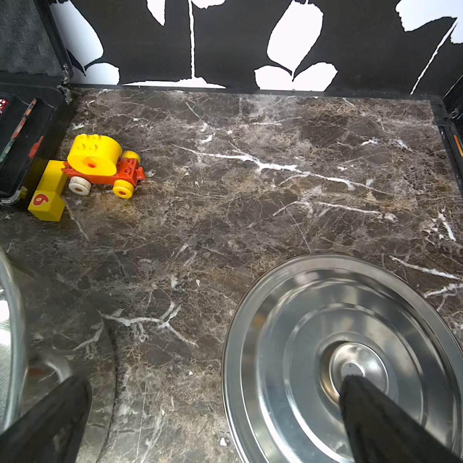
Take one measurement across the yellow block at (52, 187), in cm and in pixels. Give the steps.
Physical span ≈ 9.0 cm
Opposite edges: (41, 220), (62, 161)
Span in pixels = √((62 − 41)² + (220 − 161)²) = 63 px
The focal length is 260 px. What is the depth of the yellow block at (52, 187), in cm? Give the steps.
Distance from the camera = focal length × physical span / span in pixels = 260 × 9.0 / 63 = 37.1 cm
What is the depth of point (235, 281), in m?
0.326
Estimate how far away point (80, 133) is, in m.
0.428
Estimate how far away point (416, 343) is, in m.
0.286
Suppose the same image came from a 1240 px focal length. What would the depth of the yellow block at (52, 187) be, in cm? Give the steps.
Distance from the camera = focal length × physical span / span in pixels = 1240 × 9.0 / 63 = 177.1 cm
